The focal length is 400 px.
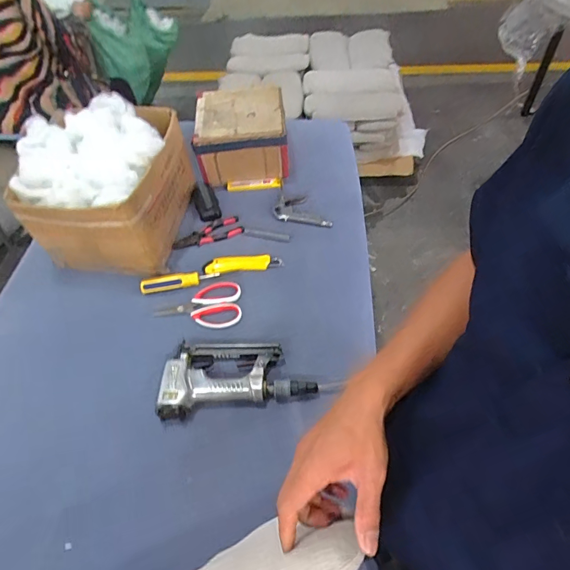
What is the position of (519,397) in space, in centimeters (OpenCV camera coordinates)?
(13.7, 6.6, 23.1)

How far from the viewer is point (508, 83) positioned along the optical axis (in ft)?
7.363

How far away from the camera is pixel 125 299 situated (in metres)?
0.789

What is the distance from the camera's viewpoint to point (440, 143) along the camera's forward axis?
217.9cm

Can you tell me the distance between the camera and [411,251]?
182.5 centimetres

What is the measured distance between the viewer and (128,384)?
26.52 inches

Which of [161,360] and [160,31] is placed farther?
[160,31]

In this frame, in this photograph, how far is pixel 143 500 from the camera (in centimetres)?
57.3

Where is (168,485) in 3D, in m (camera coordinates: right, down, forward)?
(-0.173, 0.298, 0.587)

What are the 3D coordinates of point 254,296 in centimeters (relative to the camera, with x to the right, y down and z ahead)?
(-6.0, 2.3, 78.0)

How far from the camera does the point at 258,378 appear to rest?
2.114ft

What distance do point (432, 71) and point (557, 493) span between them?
2.610 metres

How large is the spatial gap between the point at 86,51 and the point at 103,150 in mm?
1507

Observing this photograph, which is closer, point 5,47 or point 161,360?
point 161,360

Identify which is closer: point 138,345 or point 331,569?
point 331,569

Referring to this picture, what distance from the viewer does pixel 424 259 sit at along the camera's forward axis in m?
1.800

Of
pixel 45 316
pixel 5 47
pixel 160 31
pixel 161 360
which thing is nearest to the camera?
pixel 161 360

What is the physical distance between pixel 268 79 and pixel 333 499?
1.946 m

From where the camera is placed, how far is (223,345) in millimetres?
695

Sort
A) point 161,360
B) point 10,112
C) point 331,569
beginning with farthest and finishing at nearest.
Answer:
point 10,112 → point 161,360 → point 331,569

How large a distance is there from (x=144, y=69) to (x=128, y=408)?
2207 mm

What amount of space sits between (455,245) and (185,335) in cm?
149.5

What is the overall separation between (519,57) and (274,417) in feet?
6.237
